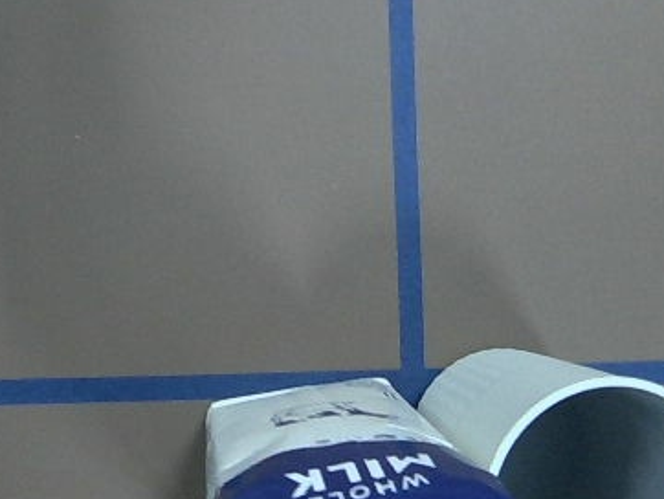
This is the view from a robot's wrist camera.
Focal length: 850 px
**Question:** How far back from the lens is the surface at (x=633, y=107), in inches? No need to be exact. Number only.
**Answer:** 14

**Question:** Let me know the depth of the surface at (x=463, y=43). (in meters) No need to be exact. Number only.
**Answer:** 0.33

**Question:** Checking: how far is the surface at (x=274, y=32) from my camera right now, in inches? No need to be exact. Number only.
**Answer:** 13

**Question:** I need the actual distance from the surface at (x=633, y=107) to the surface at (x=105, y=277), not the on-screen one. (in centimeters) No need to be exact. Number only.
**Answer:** 22

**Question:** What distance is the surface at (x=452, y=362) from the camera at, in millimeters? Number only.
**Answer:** 339

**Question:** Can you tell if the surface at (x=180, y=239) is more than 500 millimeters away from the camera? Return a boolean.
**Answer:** false

